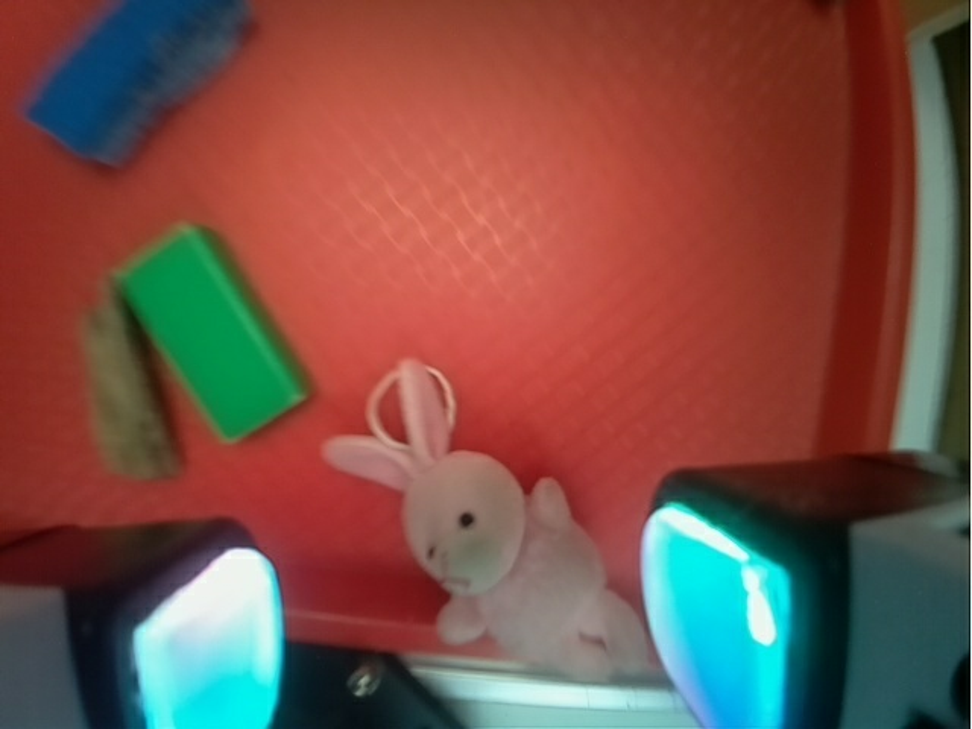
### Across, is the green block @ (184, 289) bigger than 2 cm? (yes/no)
Yes

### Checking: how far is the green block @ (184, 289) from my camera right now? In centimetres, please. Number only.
14.2

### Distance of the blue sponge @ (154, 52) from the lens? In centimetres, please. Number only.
13.2

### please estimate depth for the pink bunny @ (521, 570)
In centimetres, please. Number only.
13.7

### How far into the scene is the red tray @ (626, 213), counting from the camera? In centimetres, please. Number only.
15.6

